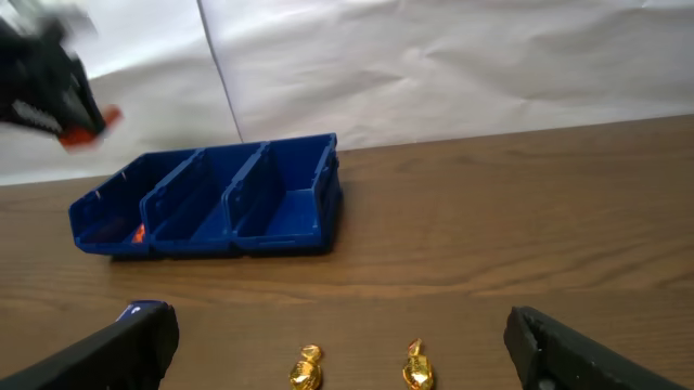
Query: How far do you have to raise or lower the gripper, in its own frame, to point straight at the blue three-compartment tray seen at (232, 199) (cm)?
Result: 10.6 cm down
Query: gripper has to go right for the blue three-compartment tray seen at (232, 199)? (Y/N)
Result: N
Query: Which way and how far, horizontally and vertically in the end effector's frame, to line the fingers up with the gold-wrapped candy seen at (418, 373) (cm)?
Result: 4.8 cm right; 14.5 cm down
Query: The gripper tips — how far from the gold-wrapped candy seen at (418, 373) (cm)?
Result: approx. 17.4 cm
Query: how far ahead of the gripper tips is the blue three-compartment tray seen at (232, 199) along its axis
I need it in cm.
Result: approx. 25.5 cm
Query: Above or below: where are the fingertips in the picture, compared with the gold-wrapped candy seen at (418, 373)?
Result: above
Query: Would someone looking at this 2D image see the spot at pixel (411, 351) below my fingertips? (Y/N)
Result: Y
